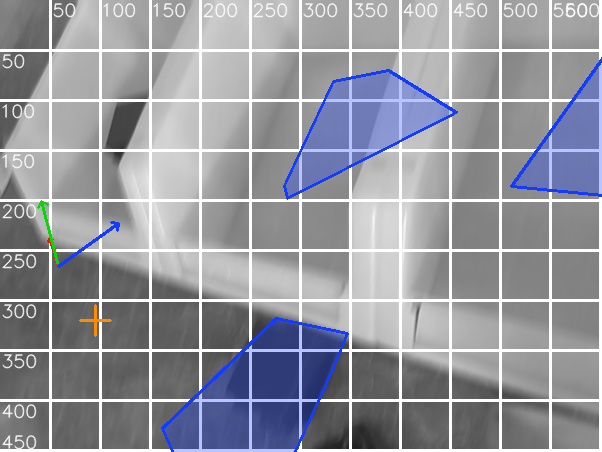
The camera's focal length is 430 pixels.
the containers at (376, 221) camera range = 5.7 inches
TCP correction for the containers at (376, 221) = Right 1.5 inches and up 0.9 inches
